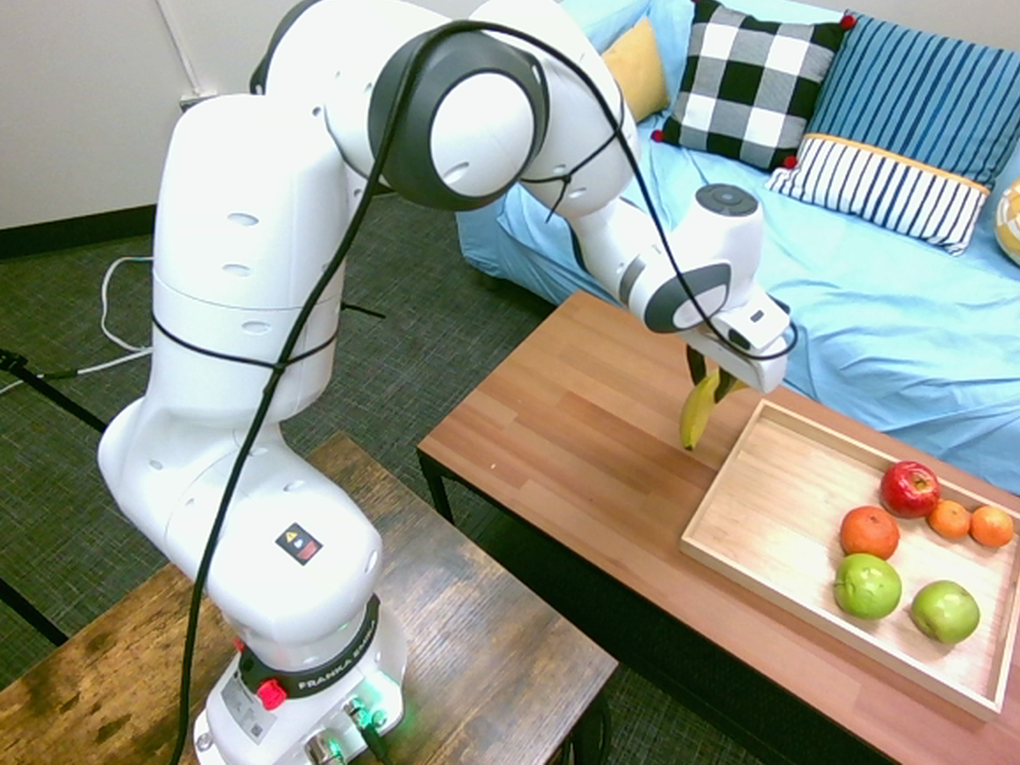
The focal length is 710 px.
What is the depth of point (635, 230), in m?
0.80
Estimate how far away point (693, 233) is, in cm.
75.5
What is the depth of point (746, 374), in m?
0.90
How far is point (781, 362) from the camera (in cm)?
87.0
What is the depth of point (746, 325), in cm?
83.9
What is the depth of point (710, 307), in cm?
76.9
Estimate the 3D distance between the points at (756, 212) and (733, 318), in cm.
13.8
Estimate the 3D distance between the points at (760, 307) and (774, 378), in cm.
9.3
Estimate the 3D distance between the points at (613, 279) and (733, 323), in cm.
16.1
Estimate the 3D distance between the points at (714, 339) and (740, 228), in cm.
20.1
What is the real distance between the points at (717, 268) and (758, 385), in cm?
20.6
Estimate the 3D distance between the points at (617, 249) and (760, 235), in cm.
15.7
